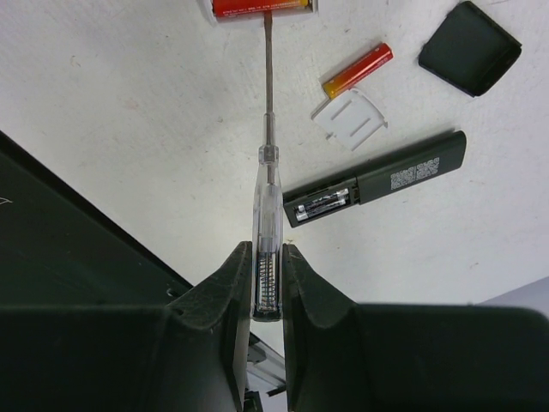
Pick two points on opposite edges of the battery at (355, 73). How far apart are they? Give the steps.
Real size ≈ 4.3 cm
Edges: (327, 93), (390, 49)
Size in pixels = √((390 − 327)² + (93 − 49)²) = 77 px
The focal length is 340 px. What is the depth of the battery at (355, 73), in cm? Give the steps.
Depth = focal length × real size ÷ size in pixels = 340 × 4.3 ÷ 77 = 19.0 cm
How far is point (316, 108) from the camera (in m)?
0.220
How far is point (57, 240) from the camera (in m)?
0.247
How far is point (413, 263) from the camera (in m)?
0.422
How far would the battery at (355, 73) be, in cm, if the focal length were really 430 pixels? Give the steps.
Depth = focal length × real size ÷ size in pixels = 430 × 4.3 ÷ 77 = 24.0 cm
